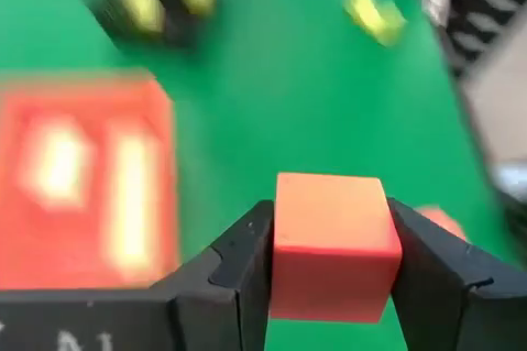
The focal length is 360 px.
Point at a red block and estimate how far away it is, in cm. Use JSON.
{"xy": [332, 243], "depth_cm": 8.2}
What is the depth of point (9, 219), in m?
0.23
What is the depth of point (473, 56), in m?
0.66
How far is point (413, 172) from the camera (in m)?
0.35
